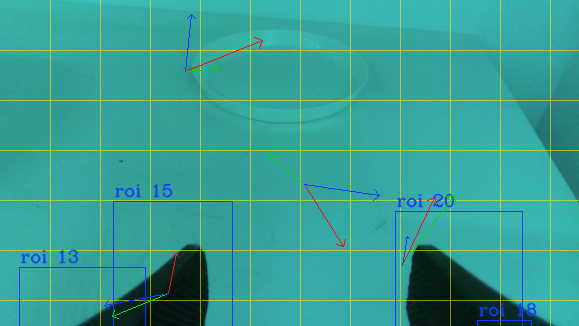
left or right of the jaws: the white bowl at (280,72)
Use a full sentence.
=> Horizontally, the white bowl at (280,72) is offset from the gripper to the left.
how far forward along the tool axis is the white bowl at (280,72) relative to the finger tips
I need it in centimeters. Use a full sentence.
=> The axial distance from the jaws to the white bowl at (280,72) is 36.9 centimetres.
